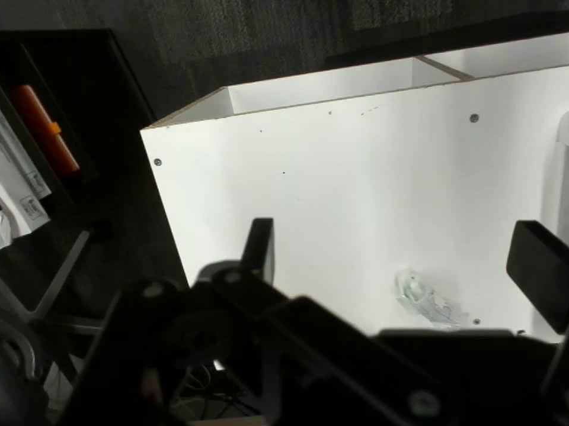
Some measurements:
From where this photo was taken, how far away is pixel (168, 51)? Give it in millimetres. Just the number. 1066
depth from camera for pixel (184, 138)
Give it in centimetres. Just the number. 41.5
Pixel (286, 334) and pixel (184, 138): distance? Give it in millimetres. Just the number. 355
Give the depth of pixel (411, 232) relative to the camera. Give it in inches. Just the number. 17.0
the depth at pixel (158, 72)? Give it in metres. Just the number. 1.089
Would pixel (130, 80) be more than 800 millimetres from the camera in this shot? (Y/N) Y
